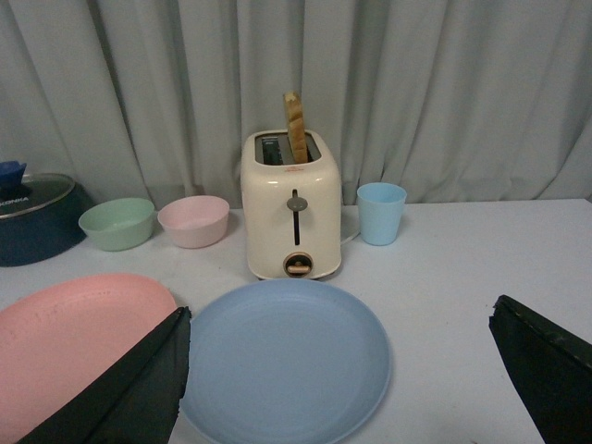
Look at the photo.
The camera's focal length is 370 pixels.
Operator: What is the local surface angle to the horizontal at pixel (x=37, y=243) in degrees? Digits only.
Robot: 87
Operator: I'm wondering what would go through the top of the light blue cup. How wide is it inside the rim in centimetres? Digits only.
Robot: 7.3
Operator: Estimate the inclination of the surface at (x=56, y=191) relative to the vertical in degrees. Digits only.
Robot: 85
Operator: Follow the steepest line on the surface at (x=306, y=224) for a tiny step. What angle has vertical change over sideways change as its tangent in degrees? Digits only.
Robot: 88
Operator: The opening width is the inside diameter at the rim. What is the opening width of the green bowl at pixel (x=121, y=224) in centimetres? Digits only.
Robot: 11.2
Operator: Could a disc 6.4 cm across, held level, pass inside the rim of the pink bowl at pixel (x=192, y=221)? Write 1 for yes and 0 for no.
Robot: 1
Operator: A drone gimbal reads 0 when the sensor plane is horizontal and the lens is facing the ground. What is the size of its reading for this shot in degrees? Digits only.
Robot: 61
